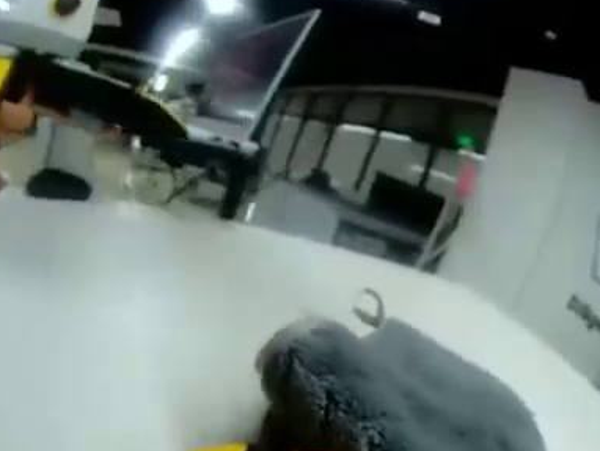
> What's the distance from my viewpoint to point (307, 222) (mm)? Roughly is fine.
About 2318 mm
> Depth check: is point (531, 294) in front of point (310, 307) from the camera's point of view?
No
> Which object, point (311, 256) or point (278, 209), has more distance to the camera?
Point (278, 209)
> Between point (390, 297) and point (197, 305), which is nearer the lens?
Point (197, 305)
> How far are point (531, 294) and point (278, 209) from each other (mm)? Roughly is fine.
About 2043 mm
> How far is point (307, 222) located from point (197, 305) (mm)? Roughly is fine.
About 2077 mm
